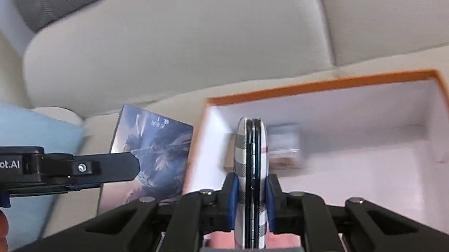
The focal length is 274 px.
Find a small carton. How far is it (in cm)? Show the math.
Position in the image: (285, 147)
Endpoints: (283, 125), (286, 170)
Size in the image = √((286 − 283)² + (170 − 125)²) = 45 px
Actual size ≈ 6.3 cm
Distance = focal length × actual size / size in the image = 274 × 6.3 / 45 = 38.4 cm
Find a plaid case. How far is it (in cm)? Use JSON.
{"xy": [252, 180], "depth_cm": 12.2}
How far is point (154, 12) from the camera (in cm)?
53.9
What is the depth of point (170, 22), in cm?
54.9
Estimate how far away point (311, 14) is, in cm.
46.1
